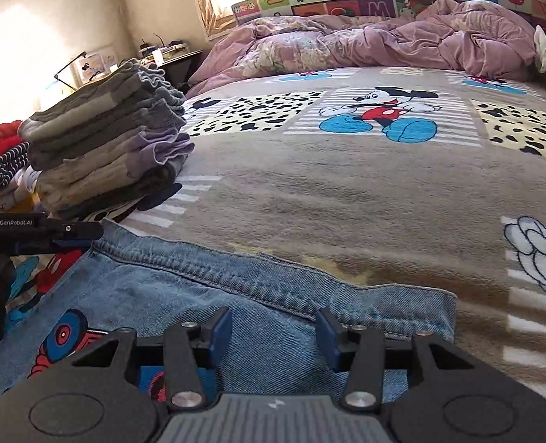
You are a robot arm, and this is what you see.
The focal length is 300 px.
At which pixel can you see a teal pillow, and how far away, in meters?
No teal pillow in view, so I can't say.
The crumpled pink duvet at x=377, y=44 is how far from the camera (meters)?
roughly 0.905 m
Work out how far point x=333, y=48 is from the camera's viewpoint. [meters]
roughly 0.997 m
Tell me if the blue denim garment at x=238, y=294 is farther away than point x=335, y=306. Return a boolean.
true
